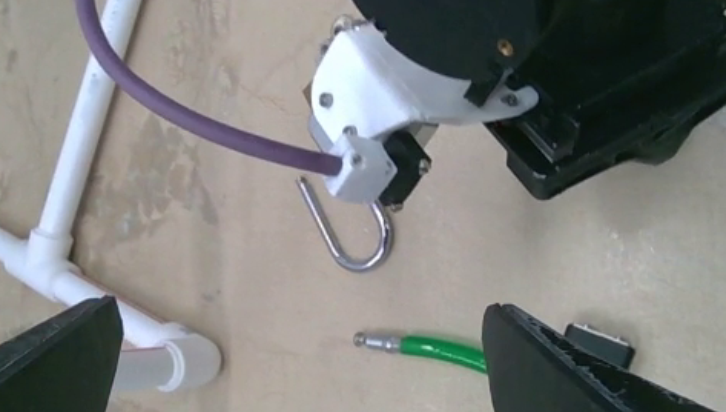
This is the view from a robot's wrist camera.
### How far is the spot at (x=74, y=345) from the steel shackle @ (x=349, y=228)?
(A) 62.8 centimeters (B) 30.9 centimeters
B

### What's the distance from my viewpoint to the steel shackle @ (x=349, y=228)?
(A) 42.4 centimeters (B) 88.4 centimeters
A

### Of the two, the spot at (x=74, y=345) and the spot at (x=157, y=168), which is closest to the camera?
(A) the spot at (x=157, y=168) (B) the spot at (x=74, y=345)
B

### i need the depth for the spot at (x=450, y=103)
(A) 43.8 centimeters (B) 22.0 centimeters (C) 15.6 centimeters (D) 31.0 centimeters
B

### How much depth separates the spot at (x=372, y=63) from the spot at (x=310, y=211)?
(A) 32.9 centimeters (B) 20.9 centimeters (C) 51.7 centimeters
B

